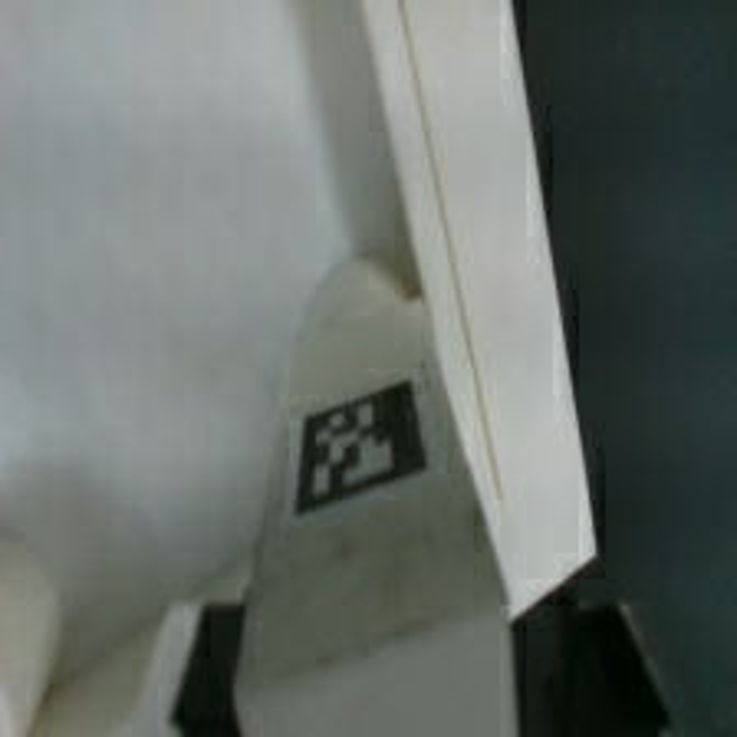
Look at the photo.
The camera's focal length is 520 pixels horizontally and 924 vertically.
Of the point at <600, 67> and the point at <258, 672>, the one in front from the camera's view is the point at <258, 672>.
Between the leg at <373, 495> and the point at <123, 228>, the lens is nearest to the leg at <373, 495>.
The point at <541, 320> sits 12.3 centimetres from the camera.
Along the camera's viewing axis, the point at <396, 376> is 9.2 centimetres out.
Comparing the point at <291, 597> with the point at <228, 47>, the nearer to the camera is the point at <291, 597>.
